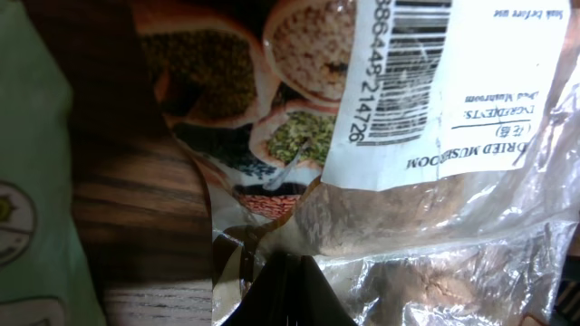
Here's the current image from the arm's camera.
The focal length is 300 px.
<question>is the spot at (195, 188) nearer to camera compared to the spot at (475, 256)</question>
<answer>Yes.</answer>
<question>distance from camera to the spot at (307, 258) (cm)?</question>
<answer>Around 8.7 cm.</answer>
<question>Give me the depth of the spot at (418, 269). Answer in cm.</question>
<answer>Around 11.9 cm.</answer>
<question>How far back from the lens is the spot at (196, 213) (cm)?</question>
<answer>Around 8.0 cm.</answer>
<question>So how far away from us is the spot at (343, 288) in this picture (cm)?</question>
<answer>Around 11.1 cm.</answer>
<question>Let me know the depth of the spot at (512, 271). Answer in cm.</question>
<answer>Around 13.1 cm.</answer>
